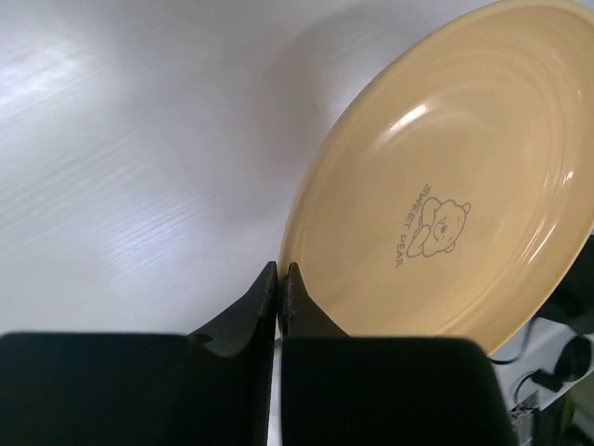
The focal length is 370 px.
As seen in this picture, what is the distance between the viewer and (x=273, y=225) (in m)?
0.311

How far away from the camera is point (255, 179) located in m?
0.287

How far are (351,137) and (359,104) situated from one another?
0.013 m

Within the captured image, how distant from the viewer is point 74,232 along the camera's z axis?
0.251m

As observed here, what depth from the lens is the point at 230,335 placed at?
0.248ft

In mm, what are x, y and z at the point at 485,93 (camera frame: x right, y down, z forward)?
(81, -57, 156)

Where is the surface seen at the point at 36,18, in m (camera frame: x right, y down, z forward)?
(-0.142, -0.113, 0.197)

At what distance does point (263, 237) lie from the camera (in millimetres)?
312

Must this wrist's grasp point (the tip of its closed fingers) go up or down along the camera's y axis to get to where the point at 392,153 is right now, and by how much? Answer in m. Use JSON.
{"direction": "up", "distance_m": 0.047}

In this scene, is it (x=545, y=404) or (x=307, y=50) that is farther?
(x=545, y=404)

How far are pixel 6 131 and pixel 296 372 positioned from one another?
0.258 metres

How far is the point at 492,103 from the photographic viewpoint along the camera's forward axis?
16.1cm

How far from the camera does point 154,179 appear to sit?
25.7 cm

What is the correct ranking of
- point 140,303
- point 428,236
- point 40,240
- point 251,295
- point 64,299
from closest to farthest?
point 251,295 → point 428,236 → point 40,240 → point 64,299 → point 140,303

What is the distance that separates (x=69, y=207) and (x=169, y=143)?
3.12 inches

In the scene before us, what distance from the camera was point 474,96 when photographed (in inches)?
6.10

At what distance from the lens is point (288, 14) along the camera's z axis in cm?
24.5

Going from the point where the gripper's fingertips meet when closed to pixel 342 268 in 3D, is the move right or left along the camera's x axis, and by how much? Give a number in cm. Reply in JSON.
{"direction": "right", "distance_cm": 2.7}

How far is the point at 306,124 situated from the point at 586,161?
179mm

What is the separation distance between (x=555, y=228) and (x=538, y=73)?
0.328 ft

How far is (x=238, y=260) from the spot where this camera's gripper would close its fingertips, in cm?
16.9

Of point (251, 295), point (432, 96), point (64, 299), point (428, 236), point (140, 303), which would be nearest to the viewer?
point (251, 295)

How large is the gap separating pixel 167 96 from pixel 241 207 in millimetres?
98

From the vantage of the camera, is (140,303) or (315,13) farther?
(140,303)

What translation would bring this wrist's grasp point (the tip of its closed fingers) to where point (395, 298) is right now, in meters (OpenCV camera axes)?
(0.059, 0.022, 0.045)

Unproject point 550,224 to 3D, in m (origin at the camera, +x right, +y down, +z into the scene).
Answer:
(0.151, -0.001, 0.214)

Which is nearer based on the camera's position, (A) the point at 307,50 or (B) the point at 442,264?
(B) the point at 442,264
